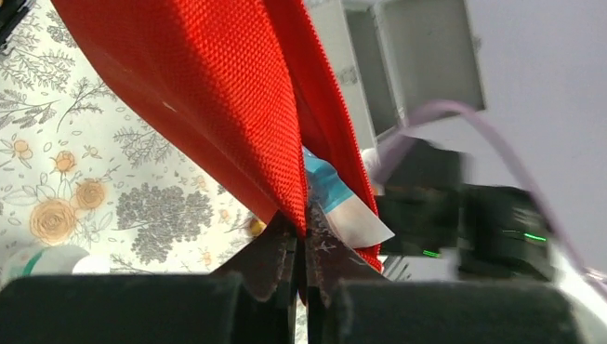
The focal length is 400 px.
Seen from the camera, which is farther off, the point at (450, 125) or the red woven fabric pouch at (189, 52)?
Answer: The point at (450, 125).
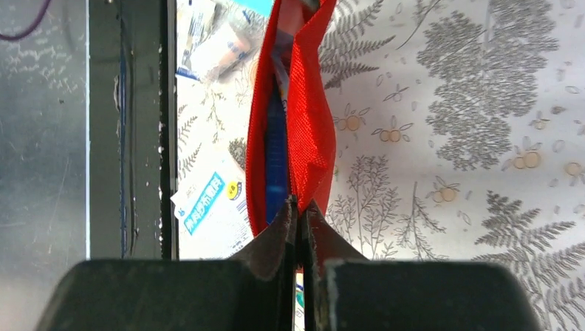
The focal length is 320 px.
Seen from the camera, which is farther off, the red first-aid pouch at (303, 117) or the point at (555, 238)?
Answer: The point at (555, 238).
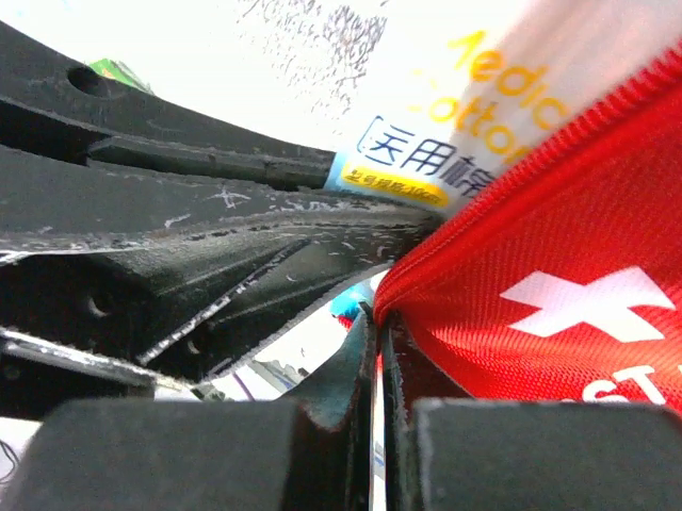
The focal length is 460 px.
Seen from the camera, which is farther off, the point at (28, 347) or the point at (443, 323)?
Answer: The point at (443, 323).
